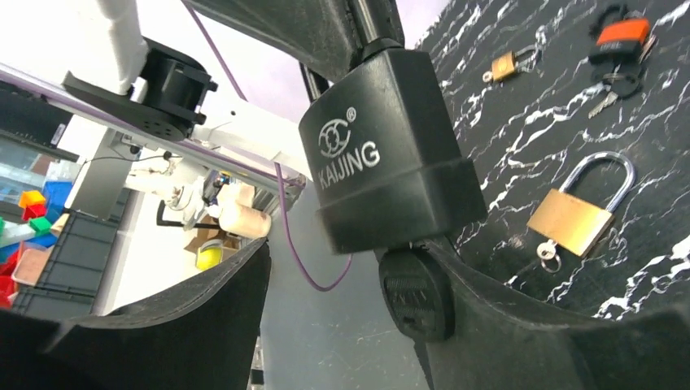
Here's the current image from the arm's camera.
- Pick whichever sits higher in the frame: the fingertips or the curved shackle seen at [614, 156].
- The curved shackle seen at [614, 156] is higher in the frame.
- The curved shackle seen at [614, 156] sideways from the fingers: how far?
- It's 28.7 cm right.
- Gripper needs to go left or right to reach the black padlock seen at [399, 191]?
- From what I can see, right.
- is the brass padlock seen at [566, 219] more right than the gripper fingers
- Yes.
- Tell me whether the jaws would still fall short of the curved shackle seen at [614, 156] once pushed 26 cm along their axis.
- No.
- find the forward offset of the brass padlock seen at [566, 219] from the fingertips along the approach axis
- Around 13.1 cm forward.
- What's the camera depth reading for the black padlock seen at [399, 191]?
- Around 8.7 cm.
